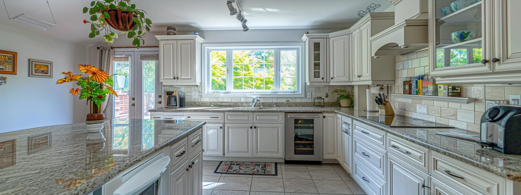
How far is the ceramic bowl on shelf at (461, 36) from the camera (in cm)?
136.5
